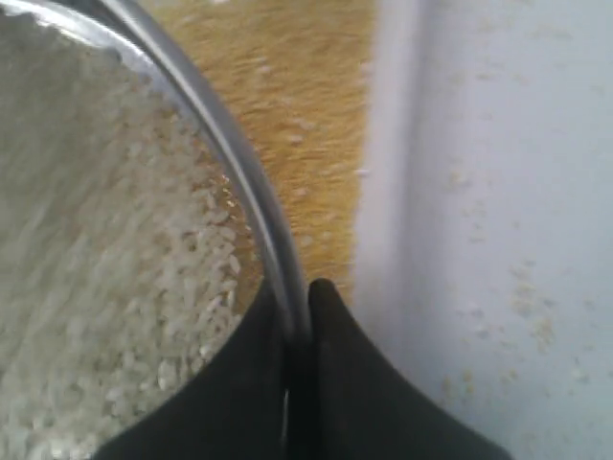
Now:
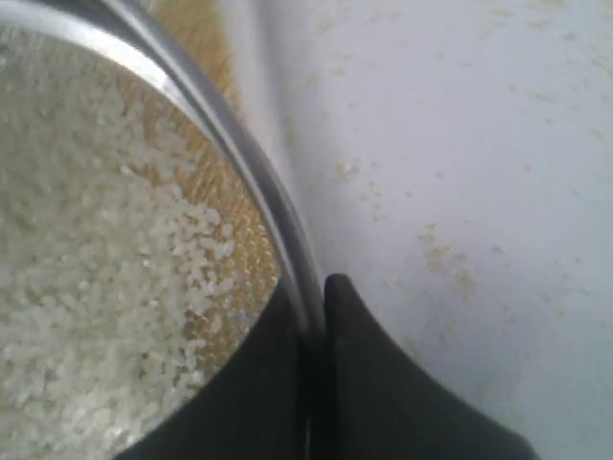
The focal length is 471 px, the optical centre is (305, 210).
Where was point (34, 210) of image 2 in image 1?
[125, 178]
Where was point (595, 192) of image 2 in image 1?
out of view
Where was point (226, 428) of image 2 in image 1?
on the gripper
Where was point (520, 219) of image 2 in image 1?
out of view
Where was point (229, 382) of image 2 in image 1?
on the gripper
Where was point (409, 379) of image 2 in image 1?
on the gripper
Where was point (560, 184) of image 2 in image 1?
out of view
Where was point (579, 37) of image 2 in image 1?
out of view
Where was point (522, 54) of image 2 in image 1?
out of view
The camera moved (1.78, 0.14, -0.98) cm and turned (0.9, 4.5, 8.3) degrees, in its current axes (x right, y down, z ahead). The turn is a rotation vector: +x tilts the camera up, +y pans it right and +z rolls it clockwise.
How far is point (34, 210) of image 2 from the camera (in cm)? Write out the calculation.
Same point in image 1: (125, 178)
Lens distortion: small
With the camera's turn undone = (125, 178) rotated by (-0.9, -4.5, -8.3) degrees = (79, 214)
Parallax in x = 79 - 34 = 45 px
Pixels from centre = 79 - 305 = -226 px
Depth = (focal length * move right - pixels from centre * move ahead) / parallax = (471 * 1.78 - (-226) * (-0.98)) / 45 = (838.38 - 221.48) / 45 = 616.9 / 45 = 13.7 cm
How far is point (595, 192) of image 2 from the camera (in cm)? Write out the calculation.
Same point in image 1: out of view, so can't triangulate
Depth by eye ~ 18.1 cm
